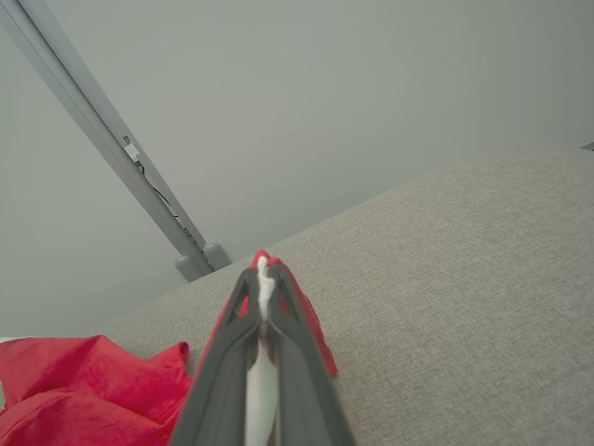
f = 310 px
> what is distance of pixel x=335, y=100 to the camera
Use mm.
Around 571mm
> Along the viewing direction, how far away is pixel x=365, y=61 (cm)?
Around 55.2cm
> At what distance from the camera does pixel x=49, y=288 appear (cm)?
Around 60.1cm
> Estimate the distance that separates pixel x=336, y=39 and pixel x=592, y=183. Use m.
Around 0.409m
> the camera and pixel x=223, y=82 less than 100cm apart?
Yes
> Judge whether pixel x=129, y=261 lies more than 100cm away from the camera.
No
